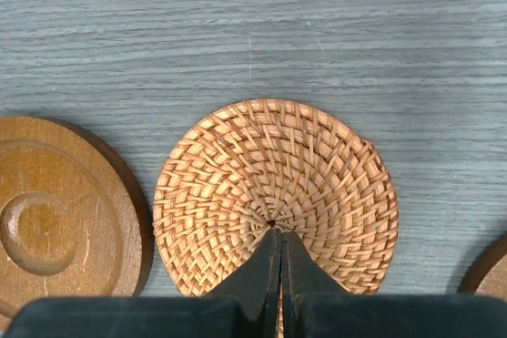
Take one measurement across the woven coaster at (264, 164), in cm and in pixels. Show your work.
Physical size ≈ 10.3 cm
Opposite edges: (154, 198), (395, 195)
Apparent size = √((395 - 154)² + (198 - 195)²) = 241 px
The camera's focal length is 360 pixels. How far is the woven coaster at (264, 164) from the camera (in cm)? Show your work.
Distance = focal length × physical size / apparent size = 360 × 10.3 / 241 = 15.4 cm
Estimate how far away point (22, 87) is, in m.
0.162
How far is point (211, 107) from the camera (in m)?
0.152
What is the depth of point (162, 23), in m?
0.149
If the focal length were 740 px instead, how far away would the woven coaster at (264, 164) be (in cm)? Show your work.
Distance = focal length × physical size / apparent size = 740 × 10.3 / 241 = 31.6 cm
